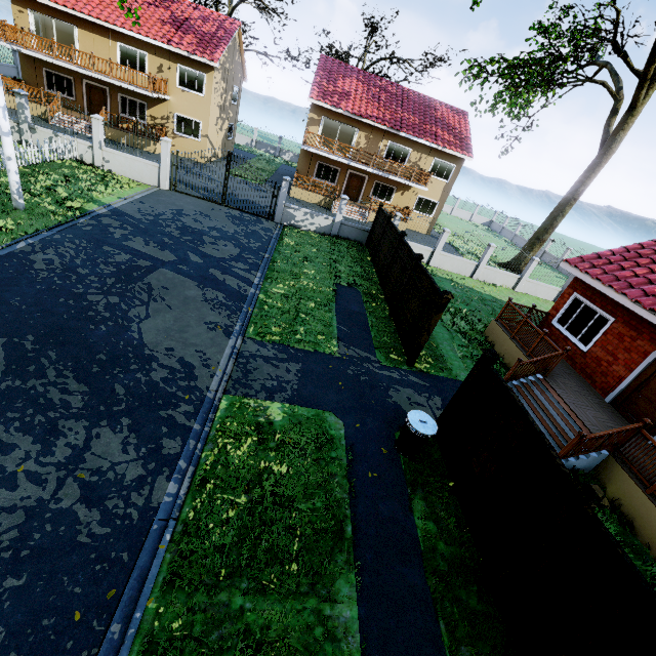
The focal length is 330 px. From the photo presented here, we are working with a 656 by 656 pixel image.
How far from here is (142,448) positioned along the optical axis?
5734mm

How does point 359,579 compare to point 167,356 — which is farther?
point 167,356

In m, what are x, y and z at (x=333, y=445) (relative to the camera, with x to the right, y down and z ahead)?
(0.12, 2.46, 6.88)

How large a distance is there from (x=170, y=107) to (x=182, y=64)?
2943 mm

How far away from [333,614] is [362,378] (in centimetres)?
526

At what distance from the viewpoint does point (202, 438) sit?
6.20 metres

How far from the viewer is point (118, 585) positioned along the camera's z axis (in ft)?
13.8

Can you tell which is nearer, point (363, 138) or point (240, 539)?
point (240, 539)

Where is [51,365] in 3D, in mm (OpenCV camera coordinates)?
(-5524, 748, 6559)

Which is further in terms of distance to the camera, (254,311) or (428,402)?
(254,311)

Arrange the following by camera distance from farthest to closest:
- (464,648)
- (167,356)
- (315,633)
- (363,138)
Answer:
(363,138) > (167,356) > (464,648) > (315,633)

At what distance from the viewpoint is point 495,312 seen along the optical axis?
54.4 ft

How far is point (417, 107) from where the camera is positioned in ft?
88.8

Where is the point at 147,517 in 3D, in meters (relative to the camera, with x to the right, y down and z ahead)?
(-2.71, 2.83, 4.91)

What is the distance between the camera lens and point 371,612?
15.2 ft

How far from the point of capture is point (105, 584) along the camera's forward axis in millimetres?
4152

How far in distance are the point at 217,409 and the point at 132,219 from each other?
34.8 ft

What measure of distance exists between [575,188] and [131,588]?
1213 inches

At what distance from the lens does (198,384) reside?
7.30 m

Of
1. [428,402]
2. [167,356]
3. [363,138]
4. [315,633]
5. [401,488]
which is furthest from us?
[363,138]

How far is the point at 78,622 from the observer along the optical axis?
382cm

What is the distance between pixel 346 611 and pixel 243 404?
4.07m

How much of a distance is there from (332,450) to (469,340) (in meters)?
8.27
